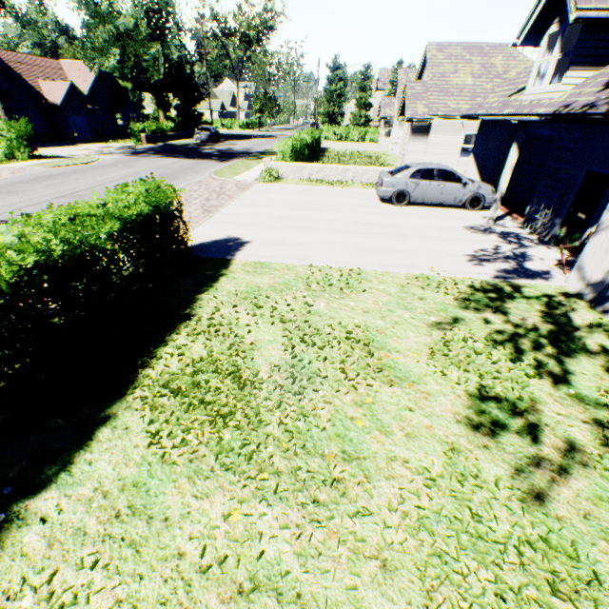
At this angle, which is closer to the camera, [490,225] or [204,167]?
[490,225]

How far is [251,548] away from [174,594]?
0.64m

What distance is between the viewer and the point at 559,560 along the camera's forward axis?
8.72 feet

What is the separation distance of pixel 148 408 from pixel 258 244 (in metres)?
5.85

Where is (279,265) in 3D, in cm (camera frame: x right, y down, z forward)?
(-63, -97, 764)

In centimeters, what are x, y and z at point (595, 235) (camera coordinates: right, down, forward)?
(619, -147, 649)

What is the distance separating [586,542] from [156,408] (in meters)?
4.65

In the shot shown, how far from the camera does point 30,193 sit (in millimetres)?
12992

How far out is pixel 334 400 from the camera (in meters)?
4.09

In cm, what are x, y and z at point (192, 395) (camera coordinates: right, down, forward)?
(-150, 122, 409)

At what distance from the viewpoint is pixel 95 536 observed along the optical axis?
271 cm

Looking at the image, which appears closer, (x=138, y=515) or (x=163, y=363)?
(x=138, y=515)

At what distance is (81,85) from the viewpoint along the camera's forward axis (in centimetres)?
3534

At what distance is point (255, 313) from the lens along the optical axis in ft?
18.7

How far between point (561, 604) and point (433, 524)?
100 centimetres

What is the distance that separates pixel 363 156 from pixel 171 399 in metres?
29.8

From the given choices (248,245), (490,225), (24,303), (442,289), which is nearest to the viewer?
(24,303)

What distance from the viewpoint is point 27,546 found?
2633 mm

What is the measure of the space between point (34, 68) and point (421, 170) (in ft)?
144

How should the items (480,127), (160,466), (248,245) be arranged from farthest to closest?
(480,127), (248,245), (160,466)

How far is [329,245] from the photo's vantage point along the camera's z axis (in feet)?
29.1

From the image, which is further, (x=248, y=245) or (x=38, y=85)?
(x=38, y=85)

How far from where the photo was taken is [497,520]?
9.59ft
